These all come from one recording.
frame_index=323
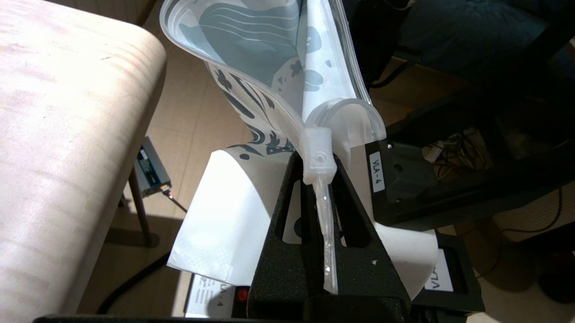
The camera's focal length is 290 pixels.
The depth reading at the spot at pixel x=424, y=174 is 25.5 cm.
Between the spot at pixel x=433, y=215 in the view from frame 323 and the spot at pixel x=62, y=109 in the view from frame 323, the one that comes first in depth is the spot at pixel x=433, y=215 in the view from frame 323.
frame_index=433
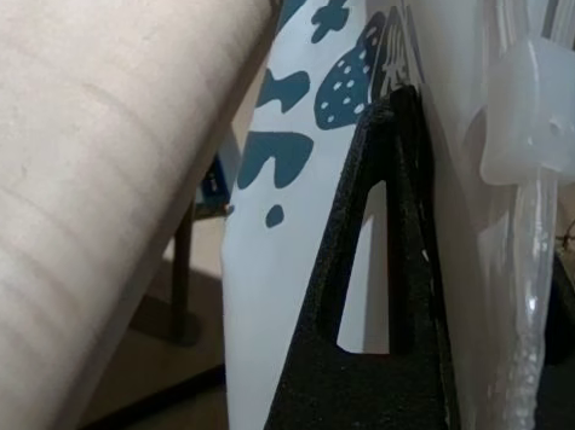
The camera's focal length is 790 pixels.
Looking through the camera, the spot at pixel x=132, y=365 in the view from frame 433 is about 96.7 cm away.
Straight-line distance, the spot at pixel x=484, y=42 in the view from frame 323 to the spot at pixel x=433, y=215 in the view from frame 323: 132.8 cm.
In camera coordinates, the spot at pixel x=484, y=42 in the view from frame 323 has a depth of 119.8 cm.
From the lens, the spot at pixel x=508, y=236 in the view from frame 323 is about 111.9 cm away.
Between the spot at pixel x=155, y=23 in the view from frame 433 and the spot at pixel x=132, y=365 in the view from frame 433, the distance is 68.9 cm.
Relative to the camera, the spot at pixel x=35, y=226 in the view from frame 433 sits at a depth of 28.2 cm.
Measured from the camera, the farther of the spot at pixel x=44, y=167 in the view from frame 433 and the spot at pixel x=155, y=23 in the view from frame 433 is the spot at pixel x=155, y=23 in the view from frame 433.
